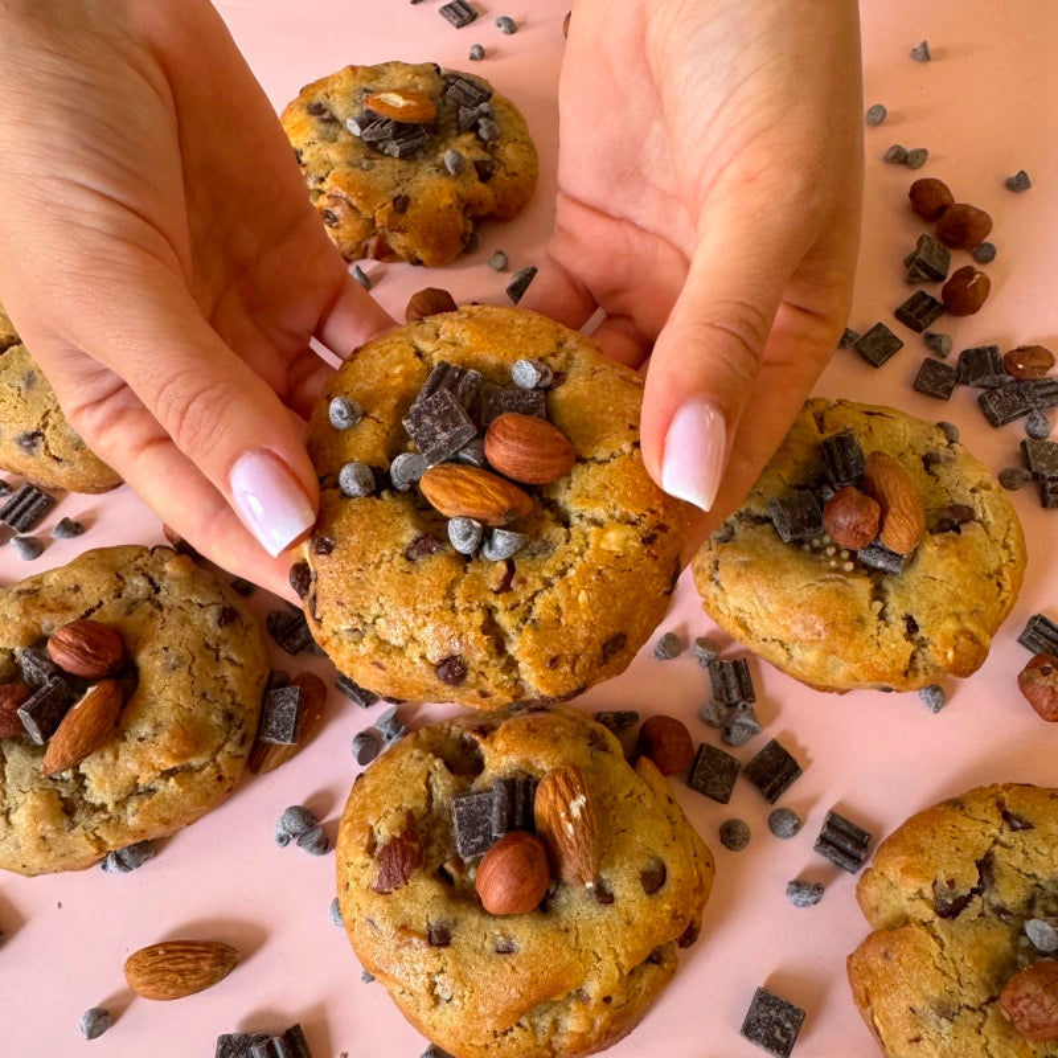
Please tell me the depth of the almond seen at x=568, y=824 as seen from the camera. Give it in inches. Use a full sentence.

The z-distance from the camera to the almond seen at x=568, y=824 is 11.0 inches.

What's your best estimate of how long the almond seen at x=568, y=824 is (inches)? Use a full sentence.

Measured along its longest side, the almond seen at x=568, y=824 is about 1.0 inches.

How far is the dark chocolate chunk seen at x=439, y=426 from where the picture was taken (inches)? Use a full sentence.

Measured from the camera, the dark chocolate chunk seen at x=439, y=426 is 10.0 inches away.

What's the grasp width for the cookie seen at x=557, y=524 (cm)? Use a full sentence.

The true width of the cookie seen at x=557, y=524 is 7.4 centimeters.

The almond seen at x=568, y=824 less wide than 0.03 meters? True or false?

True

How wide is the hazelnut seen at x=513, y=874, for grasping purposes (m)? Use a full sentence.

To fit around the hazelnut seen at x=513, y=874, the fingers should spread 0.014 meters.

